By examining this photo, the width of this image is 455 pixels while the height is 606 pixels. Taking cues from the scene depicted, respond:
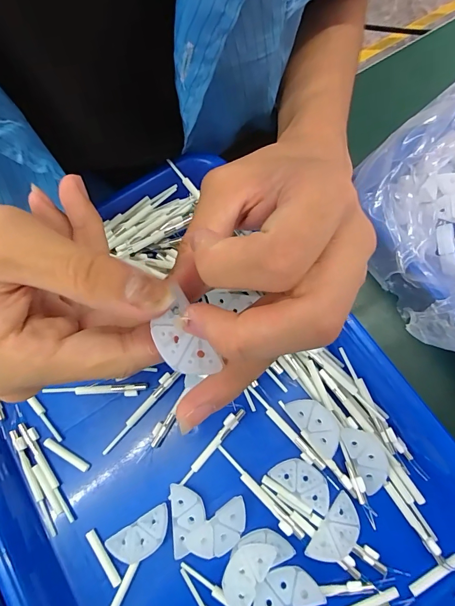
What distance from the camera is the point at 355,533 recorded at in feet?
0.685

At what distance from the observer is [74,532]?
8.86 inches

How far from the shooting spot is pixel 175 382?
243 mm

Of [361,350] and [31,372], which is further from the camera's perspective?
[361,350]

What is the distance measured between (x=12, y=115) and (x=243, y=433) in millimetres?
220

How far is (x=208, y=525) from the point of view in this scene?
212mm

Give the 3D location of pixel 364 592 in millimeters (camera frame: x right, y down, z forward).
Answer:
(76, 161, 204)

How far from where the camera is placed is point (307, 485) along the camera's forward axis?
0.727ft

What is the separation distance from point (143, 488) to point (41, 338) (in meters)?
0.140

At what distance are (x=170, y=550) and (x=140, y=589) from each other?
2.7cm

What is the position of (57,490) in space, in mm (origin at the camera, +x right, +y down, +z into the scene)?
(-107, 118, 231)

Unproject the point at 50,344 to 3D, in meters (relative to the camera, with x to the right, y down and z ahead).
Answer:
(-0.066, 0.015, 0.138)

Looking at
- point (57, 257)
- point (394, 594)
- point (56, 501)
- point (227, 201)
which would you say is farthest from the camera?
point (56, 501)

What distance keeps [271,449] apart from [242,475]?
24mm

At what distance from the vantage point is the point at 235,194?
0.531 ft

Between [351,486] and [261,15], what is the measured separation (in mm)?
266

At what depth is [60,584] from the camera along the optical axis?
0.713ft

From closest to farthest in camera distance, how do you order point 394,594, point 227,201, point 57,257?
point 57,257 < point 227,201 < point 394,594

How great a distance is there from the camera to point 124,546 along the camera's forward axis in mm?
215

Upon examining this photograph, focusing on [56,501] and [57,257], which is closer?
[57,257]

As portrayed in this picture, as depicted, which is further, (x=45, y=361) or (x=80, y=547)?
(x=80, y=547)

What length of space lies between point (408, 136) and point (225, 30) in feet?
0.439

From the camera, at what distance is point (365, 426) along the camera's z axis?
22.8 cm
